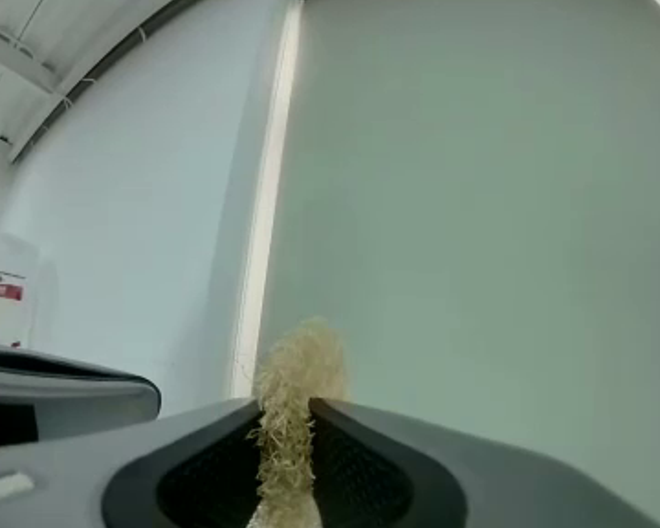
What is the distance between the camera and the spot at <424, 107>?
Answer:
Its depth is about 63.5 cm.
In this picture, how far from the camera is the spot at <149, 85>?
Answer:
93.0 cm.
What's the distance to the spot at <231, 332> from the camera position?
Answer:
56.9 cm or so.
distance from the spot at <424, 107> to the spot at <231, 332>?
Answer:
About 71.3 cm, straight-line.
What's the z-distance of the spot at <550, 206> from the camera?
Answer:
I'd estimate 49.2 cm.
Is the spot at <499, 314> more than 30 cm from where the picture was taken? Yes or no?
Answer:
Yes.
